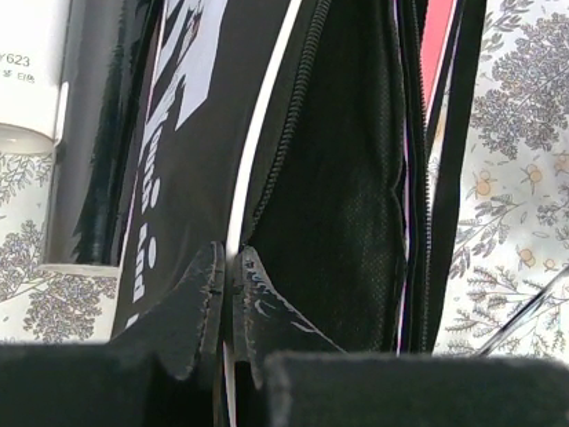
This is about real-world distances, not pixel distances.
The spot at pixel (x=500, y=17) from the spot at pixel (x=88, y=98), distance?
Approximately 35.4cm.
Using depth, how far is the spot at pixel (x=536, y=55) from the spot at pixel (x=40, y=101)?
Approximately 40.2cm.
Compute the norm of the vector from the spot at pixel (x=391, y=358) to the spot at pixel (x=135, y=32).
Approximately 35.1cm.
